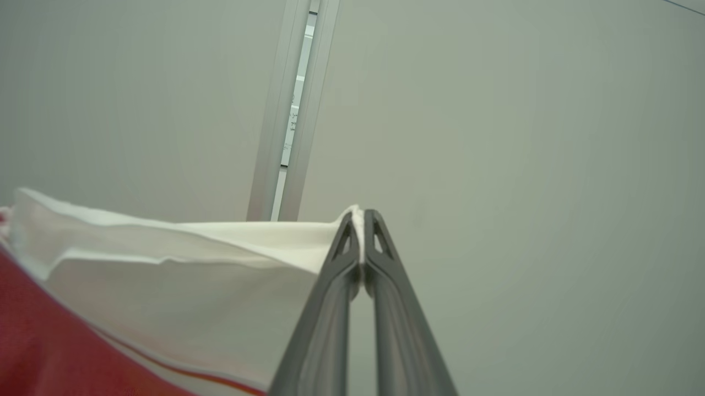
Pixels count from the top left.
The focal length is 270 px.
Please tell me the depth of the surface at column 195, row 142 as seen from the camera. 469 mm
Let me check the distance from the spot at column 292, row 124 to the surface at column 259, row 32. 165 mm
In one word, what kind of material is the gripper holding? Fabric
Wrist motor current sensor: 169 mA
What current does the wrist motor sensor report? The wrist motor sensor reports a current of 169 mA.
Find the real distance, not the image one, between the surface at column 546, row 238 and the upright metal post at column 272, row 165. 520 mm
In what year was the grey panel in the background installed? Cannot be determined from the photo.
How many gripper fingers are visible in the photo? Two fingers.
